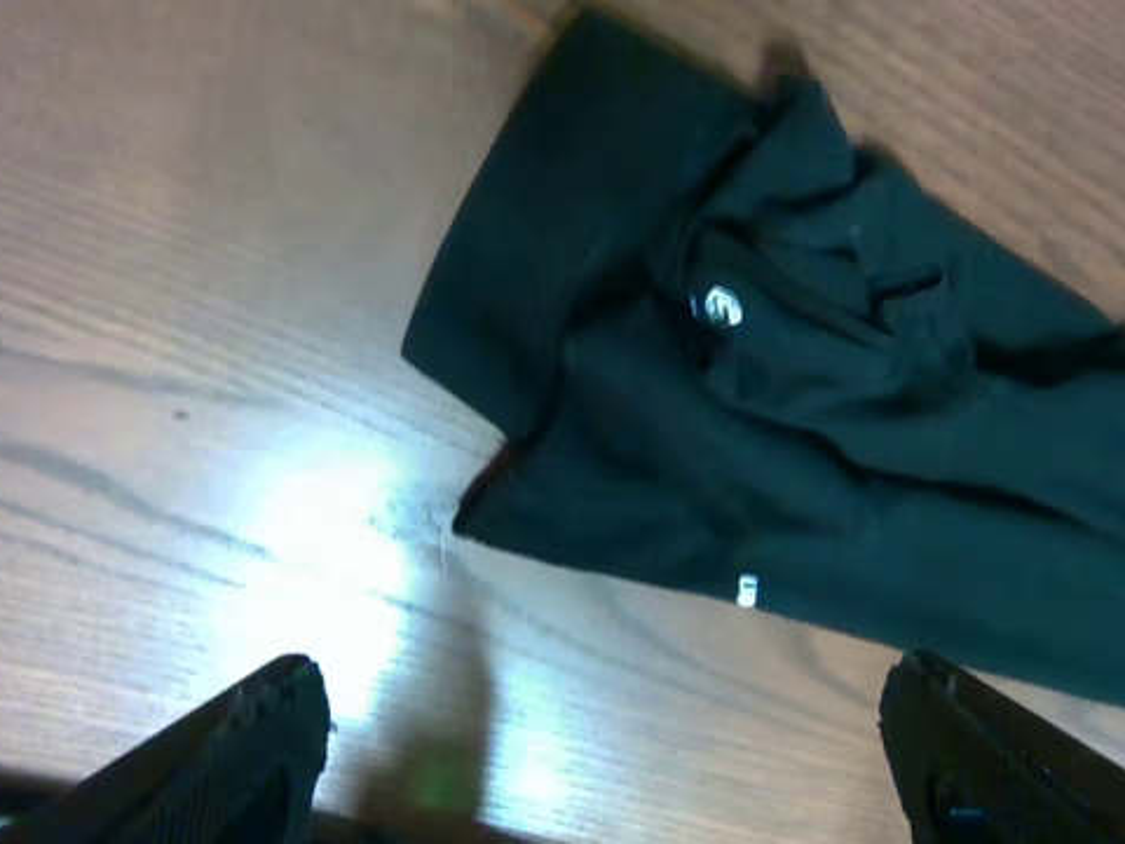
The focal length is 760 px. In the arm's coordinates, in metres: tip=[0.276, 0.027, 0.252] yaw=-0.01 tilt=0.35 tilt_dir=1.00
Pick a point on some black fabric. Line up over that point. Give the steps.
Black fabric: pixel (1006, 481)
Where the gripper would land: (497, 402)
Offset right in the image ≈ 0.259 m
Offset up in the image ≈ -0.044 m
Image right, in the arm's axes = (cos(yaw), sin(yaw)) = (cos(-0.01), sin(-0.01)) = (1.000, -0.010)
Image up, in the arm's axes = (-sin(yaw), cos(yaw)) = (0.010, 1.000)
Move = offset right · image right + offset up · image up = 0.259 · (1.000, -0.010) + (-0.044) · (0.010, 1.000) = (0.259, -0.047) m
Goal = tip + move = (0.276, 0.027) + (0.259, -0.047) = (0.535, -0.020) m
Length of the move = √(0.259² + (-0.047)²) = 0.263 m
Lined up already (within 0.02 m)? 0.263 ≥ 0.02, so no
